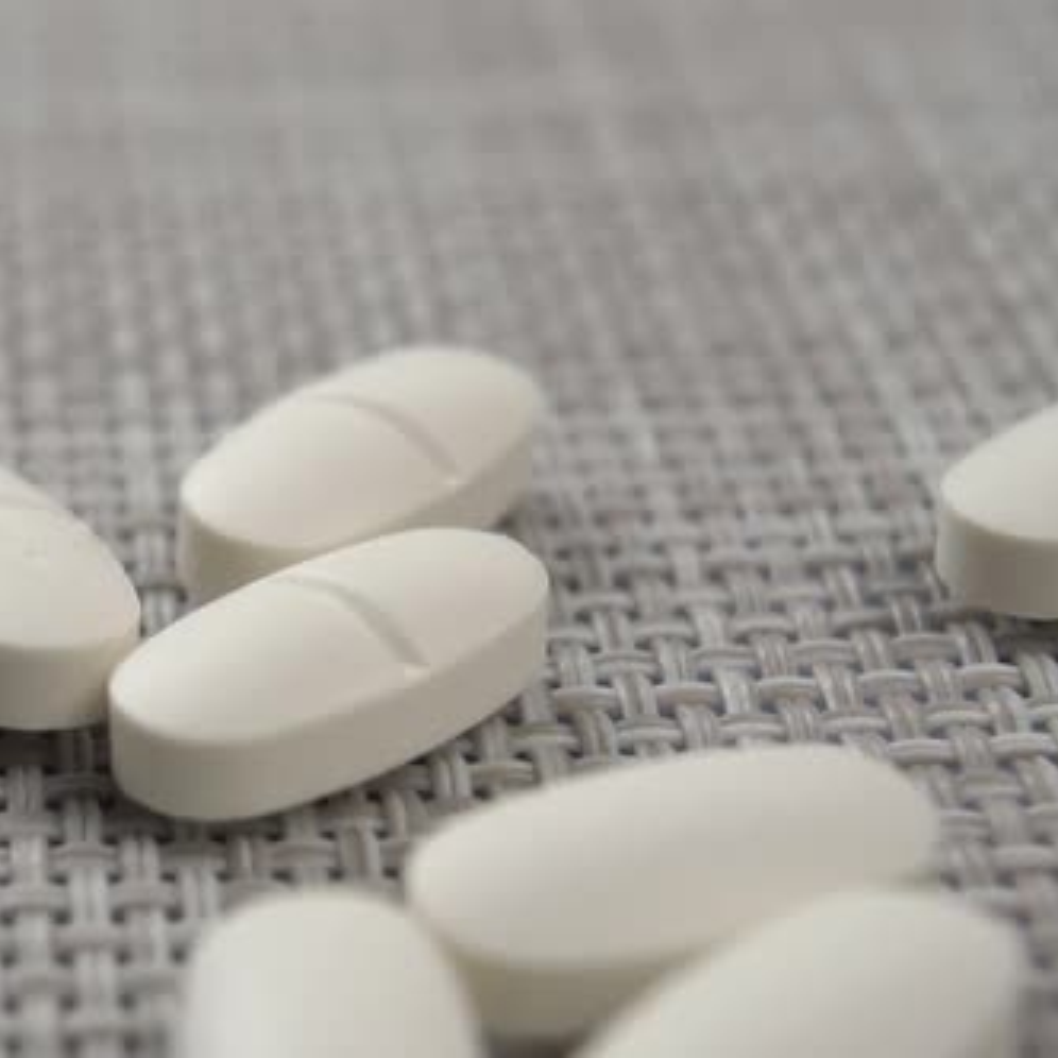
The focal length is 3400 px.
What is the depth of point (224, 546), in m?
0.130
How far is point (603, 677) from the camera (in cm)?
13.1
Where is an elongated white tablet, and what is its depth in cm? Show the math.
Location: (654, 874)
Edges: (438, 932), (922, 798)
Apparent size = √((922 − 438)² + (932 − 798)²) = 502 px
Physical size ≈ 1.7 cm
Distance from the camera = focal length × physical size / apparent size = 3400 × 1.7 / 502 = 11.5 cm
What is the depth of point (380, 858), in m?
0.121
